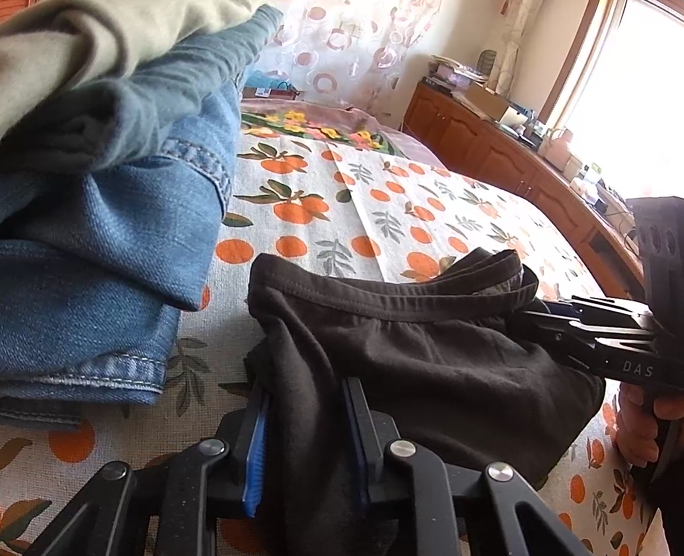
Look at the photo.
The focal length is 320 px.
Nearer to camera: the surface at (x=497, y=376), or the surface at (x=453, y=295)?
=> the surface at (x=497, y=376)
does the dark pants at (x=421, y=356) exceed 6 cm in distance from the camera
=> yes
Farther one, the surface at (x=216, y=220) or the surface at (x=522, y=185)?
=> the surface at (x=522, y=185)
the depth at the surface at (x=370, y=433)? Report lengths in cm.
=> 8.4 cm
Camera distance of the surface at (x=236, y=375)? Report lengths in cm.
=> 12.7 cm
